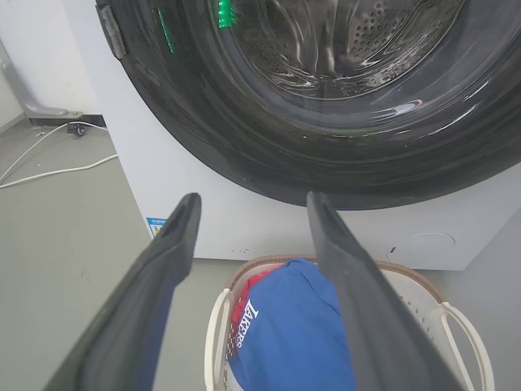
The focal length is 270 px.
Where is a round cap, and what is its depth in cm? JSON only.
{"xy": [424, 247], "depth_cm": 47.9}
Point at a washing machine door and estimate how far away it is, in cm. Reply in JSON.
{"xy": [249, 153], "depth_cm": 33.2}
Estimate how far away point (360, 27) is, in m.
0.302
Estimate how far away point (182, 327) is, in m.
0.473
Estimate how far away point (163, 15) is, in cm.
25.4
